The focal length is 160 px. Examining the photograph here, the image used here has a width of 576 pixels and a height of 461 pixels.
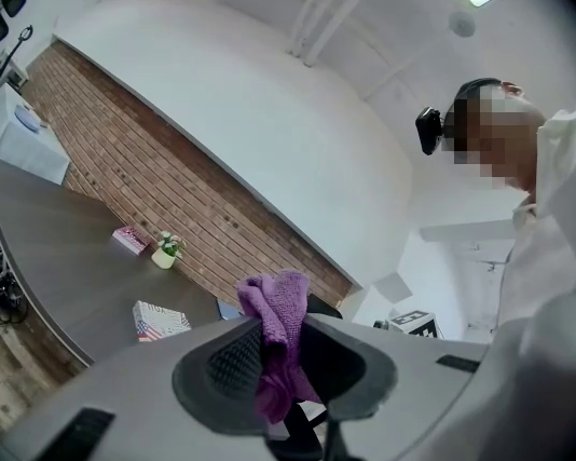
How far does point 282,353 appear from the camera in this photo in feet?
0.296

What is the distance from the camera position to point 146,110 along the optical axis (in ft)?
2.544

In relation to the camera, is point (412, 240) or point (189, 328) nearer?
point (189, 328)

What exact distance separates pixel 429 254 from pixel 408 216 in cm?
44.9

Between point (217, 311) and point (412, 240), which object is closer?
point (217, 311)

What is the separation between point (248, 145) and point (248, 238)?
0.590m

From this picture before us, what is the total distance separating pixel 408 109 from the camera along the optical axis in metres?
1.283

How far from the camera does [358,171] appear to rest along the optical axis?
4.177 feet

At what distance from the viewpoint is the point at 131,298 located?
342mm

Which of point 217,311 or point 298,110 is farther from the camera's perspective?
point 298,110

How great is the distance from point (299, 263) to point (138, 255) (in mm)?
983

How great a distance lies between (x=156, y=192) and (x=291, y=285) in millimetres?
1112

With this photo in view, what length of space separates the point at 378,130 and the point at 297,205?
1.357 m

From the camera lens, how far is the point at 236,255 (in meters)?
1.001

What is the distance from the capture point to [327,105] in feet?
4.019

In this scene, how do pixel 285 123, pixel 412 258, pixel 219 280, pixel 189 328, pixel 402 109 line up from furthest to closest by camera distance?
pixel 402 109 > pixel 412 258 > pixel 285 123 > pixel 219 280 > pixel 189 328

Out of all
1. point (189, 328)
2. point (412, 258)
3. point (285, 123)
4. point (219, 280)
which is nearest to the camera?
point (189, 328)

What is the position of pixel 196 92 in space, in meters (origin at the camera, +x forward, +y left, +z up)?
(0.807, 0.591, 0.931)

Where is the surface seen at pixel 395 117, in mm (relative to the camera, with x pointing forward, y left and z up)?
(1431, -1196, 1253)

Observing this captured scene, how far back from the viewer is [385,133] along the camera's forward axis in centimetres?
152.9

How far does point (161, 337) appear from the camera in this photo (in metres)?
0.282

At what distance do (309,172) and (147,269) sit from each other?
1083mm

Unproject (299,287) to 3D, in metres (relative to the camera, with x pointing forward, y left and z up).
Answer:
(0.108, -0.008, -0.039)
